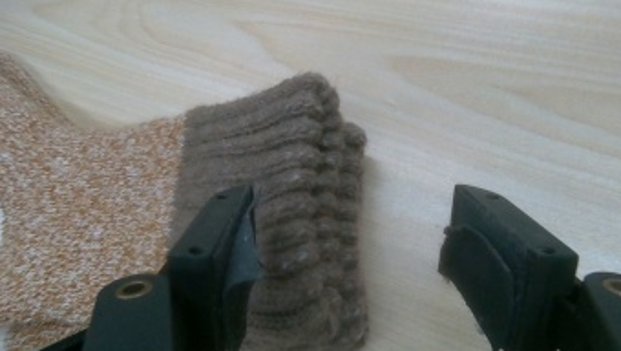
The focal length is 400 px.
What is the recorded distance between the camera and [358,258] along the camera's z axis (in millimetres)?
142

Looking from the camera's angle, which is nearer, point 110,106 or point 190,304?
point 190,304

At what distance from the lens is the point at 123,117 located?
0.206m

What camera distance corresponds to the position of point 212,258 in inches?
2.74

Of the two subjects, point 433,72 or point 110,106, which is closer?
point 433,72

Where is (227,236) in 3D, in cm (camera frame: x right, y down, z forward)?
(-1.6, 1.2, 7.8)

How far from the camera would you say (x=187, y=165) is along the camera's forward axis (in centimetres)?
16.5

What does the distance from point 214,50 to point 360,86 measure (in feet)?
0.264

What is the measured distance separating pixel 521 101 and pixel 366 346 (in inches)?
4.20

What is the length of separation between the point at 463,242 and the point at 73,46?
244 millimetres

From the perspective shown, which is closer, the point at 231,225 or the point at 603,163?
the point at 231,225

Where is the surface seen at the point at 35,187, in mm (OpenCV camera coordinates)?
(-133, 6, 194)

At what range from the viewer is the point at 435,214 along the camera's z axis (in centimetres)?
14.4

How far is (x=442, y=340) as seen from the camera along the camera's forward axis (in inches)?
5.11

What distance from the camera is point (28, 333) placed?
16.4 centimetres

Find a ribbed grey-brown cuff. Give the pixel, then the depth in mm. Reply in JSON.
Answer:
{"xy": [300, 214], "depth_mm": 116}

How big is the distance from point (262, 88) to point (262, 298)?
106 mm

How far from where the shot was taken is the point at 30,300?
0.165m
